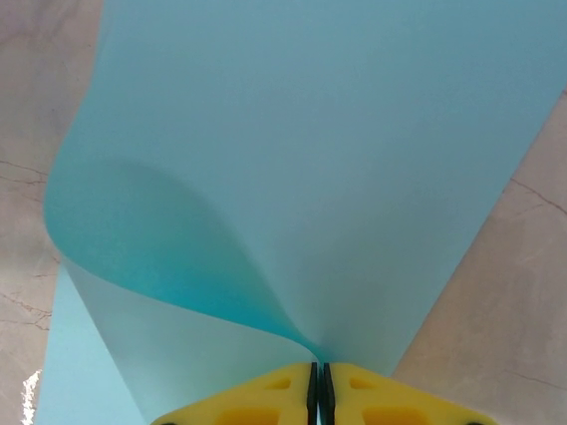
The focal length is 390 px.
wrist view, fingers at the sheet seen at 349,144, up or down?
up
